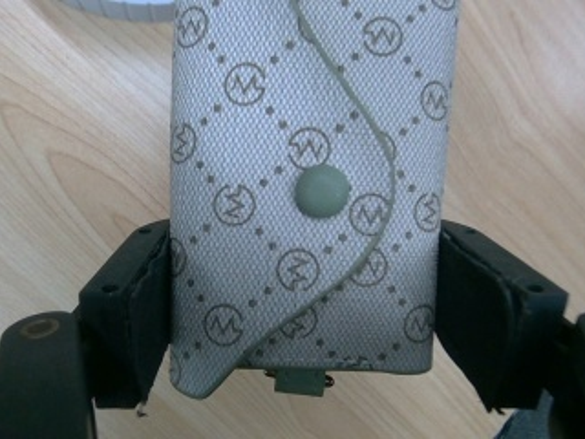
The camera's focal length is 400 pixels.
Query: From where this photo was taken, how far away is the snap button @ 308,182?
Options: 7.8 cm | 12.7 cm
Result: 7.8 cm
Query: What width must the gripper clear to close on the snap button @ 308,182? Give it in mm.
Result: 11 mm
